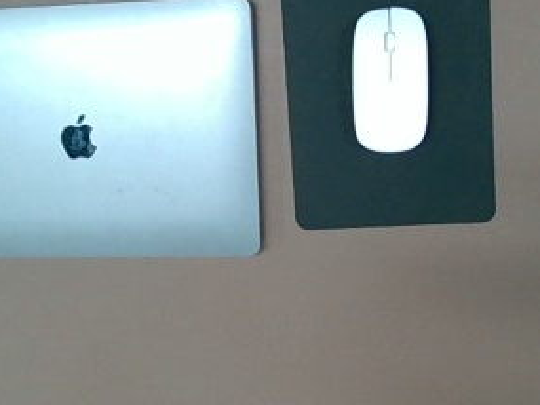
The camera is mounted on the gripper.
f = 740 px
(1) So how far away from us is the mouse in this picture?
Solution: 58.2 cm.
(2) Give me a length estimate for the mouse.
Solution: 11.5 cm.
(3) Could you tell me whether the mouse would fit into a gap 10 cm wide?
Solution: Yes.
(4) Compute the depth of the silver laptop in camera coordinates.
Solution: 61.7 cm.
